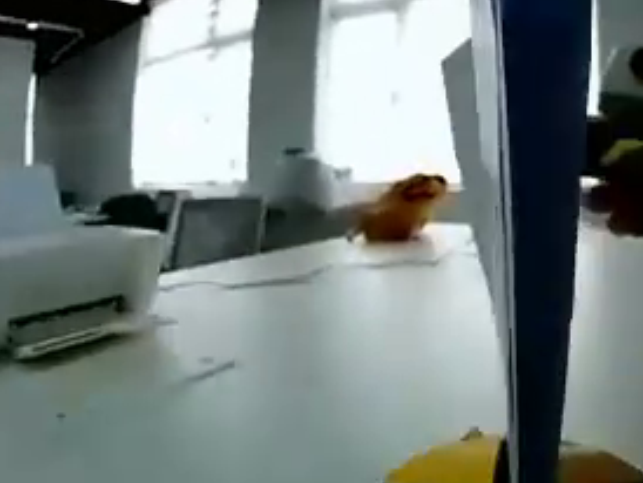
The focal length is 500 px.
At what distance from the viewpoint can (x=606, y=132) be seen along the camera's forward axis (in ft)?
0.918

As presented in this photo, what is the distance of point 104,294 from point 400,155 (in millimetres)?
2165

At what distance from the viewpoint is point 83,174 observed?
500.3 centimetres

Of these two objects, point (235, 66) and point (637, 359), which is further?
point (235, 66)

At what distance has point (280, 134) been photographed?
3.200 m

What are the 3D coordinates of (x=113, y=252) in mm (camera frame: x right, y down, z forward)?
(-361, 22, 793)

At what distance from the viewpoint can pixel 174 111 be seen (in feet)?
12.964

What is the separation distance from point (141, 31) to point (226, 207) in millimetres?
3296

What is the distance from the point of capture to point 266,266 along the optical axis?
1.297m

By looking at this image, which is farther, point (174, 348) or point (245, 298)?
point (245, 298)

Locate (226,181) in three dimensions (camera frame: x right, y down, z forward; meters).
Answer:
(-0.715, -0.416, 3.599)

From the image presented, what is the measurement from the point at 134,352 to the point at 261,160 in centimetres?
274.2

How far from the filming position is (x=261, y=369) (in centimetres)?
61.3

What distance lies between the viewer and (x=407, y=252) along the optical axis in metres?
1.426

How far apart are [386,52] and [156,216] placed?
1.736 meters

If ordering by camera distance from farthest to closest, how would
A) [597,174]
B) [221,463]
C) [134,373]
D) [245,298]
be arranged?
[245,298]
[134,373]
[221,463]
[597,174]

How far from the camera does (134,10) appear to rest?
430.3 cm
